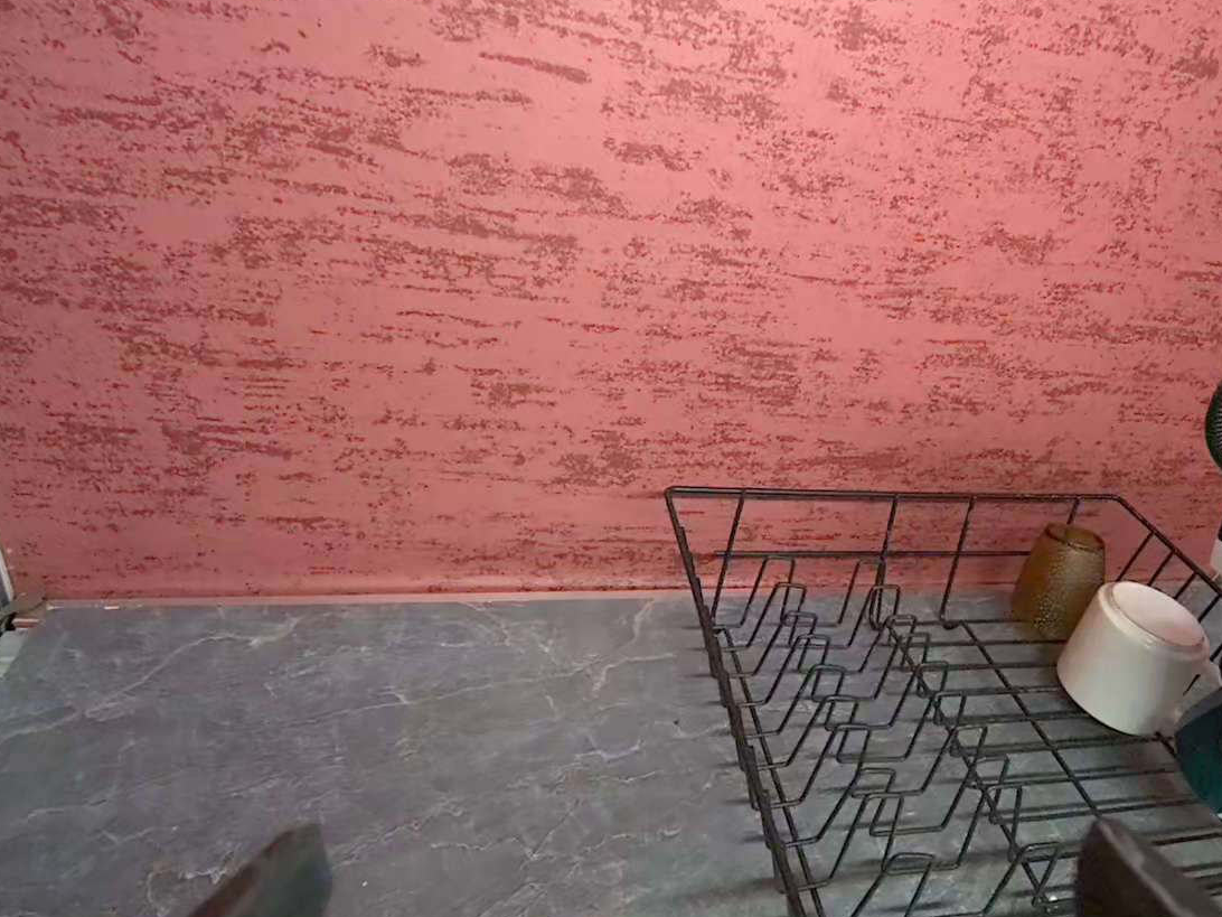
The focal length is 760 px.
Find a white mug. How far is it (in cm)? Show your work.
Position in the image: (1133, 658)
Edges: (1084, 710), (1186, 608)
Size in the image = √((1186 − 1084)² + (710 − 608)²) = 144 px
True size ≈ 10.9 cm
Distance = focal length × true size ÷ size in the image = 760 × 10.9 ÷ 144 = 57.5 cm
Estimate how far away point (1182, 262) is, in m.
0.66
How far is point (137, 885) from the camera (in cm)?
40.0
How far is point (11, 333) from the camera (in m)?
0.47
